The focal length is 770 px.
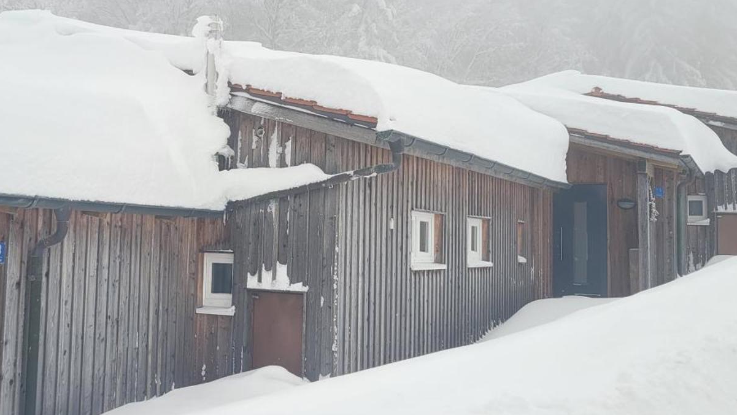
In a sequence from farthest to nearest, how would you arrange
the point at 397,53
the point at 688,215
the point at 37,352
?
the point at 397,53 → the point at 688,215 → the point at 37,352

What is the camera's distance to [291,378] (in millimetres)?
8831

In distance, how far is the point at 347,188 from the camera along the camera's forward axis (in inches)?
353

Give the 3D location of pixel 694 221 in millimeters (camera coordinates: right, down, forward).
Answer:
(6359, 258, 16070)

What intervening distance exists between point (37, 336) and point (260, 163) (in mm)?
3495

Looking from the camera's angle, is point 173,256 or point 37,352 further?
point 173,256

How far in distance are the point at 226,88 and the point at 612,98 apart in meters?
11.6

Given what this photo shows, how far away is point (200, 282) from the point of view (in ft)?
31.4

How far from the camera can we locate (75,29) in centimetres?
1111

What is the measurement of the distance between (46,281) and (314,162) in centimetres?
338

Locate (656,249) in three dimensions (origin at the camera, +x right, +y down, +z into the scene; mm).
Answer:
(5117, 731, 14569)

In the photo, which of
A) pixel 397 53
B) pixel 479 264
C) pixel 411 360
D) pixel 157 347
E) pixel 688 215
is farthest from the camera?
pixel 397 53

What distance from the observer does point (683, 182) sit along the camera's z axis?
14464 mm

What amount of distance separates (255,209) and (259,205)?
70mm

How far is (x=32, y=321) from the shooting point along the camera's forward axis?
23.7 ft

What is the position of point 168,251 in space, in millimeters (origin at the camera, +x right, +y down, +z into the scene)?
(-2393, 529, 9040)

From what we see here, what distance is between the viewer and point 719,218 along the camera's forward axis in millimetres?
17669

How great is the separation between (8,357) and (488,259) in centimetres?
766

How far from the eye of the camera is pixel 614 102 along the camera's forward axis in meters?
15.3

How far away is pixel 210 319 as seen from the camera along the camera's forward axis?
9.49 meters

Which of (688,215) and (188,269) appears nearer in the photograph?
(188,269)

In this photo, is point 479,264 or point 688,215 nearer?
point 479,264

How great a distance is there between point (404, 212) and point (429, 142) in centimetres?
111
